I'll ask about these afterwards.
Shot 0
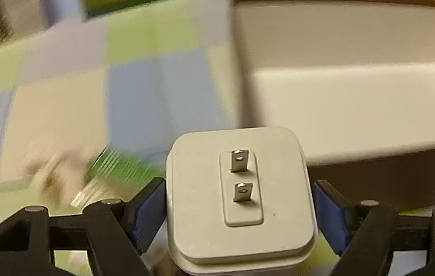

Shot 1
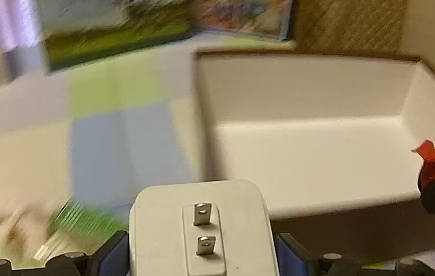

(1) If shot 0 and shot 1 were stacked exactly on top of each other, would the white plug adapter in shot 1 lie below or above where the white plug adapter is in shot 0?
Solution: below
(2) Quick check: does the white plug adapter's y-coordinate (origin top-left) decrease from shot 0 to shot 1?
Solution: no
